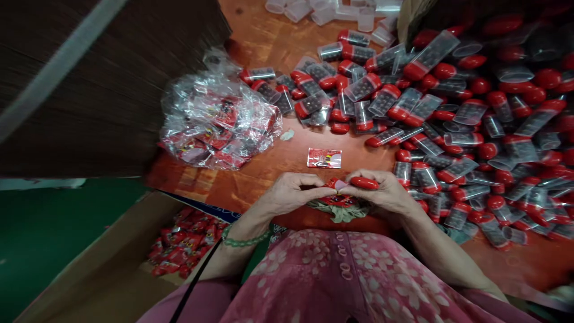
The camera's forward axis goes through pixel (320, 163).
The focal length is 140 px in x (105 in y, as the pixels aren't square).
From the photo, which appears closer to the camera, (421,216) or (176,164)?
(421,216)

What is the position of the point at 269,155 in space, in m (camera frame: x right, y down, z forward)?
(-0.106, -0.021, 0.300)

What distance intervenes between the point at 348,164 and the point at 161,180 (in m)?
0.38

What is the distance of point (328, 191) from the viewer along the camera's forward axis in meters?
0.21

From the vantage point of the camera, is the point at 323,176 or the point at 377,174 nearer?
the point at 377,174

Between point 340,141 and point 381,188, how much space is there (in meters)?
0.16

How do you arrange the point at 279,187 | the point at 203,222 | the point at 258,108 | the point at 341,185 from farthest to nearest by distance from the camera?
the point at 203,222 → the point at 258,108 → the point at 341,185 → the point at 279,187

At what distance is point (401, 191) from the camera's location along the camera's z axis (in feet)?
0.67

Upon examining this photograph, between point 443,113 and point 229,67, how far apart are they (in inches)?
16.77

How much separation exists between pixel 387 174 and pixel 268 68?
0.36 m

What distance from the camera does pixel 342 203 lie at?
0.24 metres

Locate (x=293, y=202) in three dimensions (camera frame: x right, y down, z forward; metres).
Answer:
(-0.035, 0.069, 0.189)

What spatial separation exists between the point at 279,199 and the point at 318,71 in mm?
325

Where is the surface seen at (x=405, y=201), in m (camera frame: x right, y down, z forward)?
(0.118, 0.071, 0.201)

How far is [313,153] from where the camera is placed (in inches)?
11.95

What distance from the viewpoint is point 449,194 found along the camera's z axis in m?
0.31

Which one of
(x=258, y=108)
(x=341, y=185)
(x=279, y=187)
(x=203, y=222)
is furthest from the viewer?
(x=203, y=222)

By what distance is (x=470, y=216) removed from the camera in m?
0.30

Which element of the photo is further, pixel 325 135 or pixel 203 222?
pixel 203 222

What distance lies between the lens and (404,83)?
252mm

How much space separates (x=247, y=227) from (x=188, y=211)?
1.908ft

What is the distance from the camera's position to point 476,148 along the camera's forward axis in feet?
0.91

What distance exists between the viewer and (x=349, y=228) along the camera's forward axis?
30.7cm
